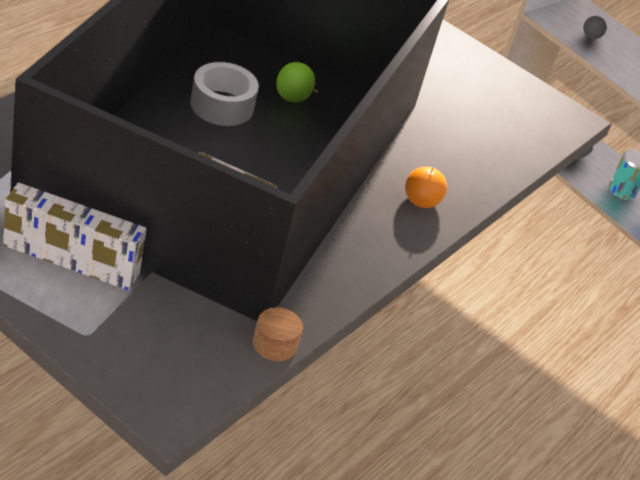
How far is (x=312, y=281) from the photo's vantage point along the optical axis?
175.7cm

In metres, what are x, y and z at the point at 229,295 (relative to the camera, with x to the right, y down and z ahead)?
(-0.121, 0.074, 1.672)

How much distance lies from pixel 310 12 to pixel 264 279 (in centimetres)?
62.0

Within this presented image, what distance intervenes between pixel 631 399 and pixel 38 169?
1.50 metres

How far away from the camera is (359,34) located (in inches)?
81.05

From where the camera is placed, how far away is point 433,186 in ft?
6.18

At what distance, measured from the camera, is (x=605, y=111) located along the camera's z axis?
3.45m

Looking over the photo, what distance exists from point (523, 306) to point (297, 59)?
950mm

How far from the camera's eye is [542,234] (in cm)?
300.5

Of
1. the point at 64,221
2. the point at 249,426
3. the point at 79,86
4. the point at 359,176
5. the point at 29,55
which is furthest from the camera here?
the point at 29,55

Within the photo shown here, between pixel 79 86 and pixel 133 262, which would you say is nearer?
pixel 133 262

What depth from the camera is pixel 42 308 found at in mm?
1620

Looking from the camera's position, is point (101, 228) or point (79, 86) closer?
point (101, 228)

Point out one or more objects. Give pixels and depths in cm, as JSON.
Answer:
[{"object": "cylinder", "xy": [277, 334], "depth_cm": 161.4}]

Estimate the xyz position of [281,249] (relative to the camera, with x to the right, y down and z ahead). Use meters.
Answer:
(-0.049, 0.012, 1.584)

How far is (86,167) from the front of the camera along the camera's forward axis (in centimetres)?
164.0

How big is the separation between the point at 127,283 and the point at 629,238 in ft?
5.66

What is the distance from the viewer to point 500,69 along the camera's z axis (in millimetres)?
2251
